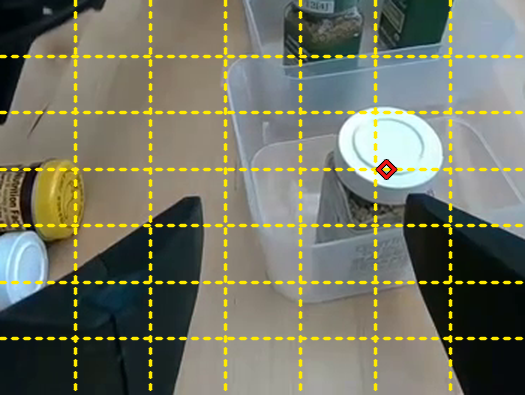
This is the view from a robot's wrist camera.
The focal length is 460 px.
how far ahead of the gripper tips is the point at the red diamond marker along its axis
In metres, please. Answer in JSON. {"result_m": 0.083}
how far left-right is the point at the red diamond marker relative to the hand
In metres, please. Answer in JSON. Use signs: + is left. {"left_m": -0.040}
